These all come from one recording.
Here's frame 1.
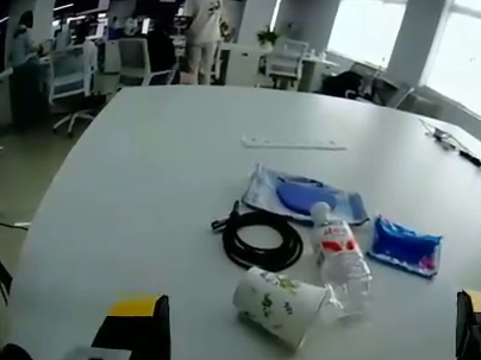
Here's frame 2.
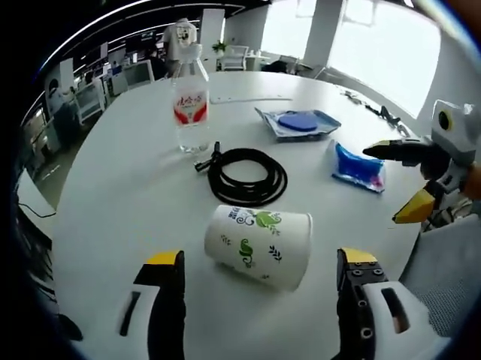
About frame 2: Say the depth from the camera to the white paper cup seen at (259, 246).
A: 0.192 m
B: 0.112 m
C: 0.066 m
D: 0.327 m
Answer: B: 0.112 m
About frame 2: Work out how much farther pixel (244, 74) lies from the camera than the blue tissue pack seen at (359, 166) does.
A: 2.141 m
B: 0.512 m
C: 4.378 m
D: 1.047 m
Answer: B: 0.512 m
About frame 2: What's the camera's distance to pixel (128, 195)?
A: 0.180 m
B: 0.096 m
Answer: A: 0.180 m
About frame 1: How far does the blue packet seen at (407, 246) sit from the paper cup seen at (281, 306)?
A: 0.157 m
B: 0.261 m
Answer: B: 0.261 m
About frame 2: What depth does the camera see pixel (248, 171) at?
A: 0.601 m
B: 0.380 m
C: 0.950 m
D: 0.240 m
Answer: D: 0.240 m
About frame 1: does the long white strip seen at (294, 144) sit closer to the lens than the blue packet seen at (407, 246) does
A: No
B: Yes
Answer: A: No
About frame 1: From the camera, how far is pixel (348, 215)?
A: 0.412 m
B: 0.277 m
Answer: A: 0.412 m
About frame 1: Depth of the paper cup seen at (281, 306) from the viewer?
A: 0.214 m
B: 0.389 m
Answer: A: 0.214 m
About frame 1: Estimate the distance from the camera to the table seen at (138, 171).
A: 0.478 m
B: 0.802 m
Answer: A: 0.478 m
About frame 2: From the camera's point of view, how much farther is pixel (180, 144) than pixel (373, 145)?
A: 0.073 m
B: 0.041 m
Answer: B: 0.041 m
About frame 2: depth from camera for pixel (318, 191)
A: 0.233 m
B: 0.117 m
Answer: A: 0.233 m
